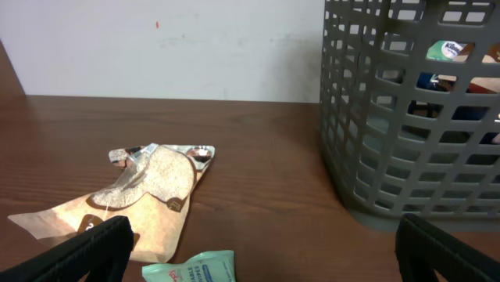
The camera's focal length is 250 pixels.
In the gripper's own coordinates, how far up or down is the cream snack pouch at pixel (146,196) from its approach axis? Down 124 millimeters
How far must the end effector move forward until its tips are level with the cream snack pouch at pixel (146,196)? Around 178 millimeters
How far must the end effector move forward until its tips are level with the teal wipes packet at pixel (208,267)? Around 83 millimeters
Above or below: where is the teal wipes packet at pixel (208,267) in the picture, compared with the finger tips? Below
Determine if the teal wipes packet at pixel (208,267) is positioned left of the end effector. Yep
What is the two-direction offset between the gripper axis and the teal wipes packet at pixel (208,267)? Left 38 millimeters and down 128 millimeters
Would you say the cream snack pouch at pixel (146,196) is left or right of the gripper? Left
